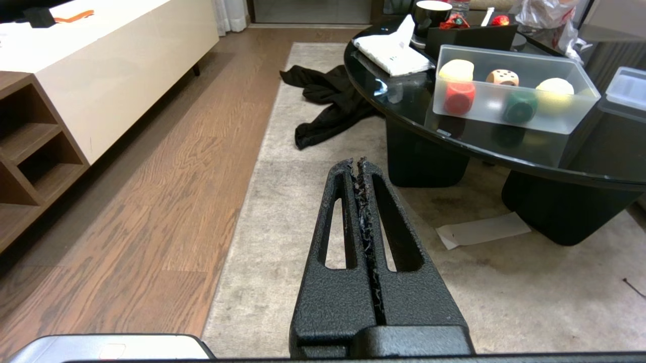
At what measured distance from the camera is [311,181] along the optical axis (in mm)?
1122

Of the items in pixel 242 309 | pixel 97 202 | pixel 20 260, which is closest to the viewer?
pixel 242 309

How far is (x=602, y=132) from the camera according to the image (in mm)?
590

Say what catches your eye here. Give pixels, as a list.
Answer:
- clear box (484, 116)

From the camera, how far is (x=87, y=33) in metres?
1.021

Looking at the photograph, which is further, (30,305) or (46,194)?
(46,194)

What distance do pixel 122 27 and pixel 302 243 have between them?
3.062ft

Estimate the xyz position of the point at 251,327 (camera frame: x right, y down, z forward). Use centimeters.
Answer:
(-16.3, 33.3, 74.3)

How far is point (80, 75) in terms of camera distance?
954mm

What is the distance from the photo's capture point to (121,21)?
1127 millimetres

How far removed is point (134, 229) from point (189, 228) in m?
0.163

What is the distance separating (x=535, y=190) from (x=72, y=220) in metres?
1.343

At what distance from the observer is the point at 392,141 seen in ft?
3.253

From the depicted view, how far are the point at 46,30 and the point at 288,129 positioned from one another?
83.3cm

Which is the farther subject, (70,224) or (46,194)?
(70,224)

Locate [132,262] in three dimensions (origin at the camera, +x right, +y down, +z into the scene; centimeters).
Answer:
(-50.9, 22.3, 87.9)

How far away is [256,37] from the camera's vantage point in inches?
89.22

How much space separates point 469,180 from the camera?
3.665 ft
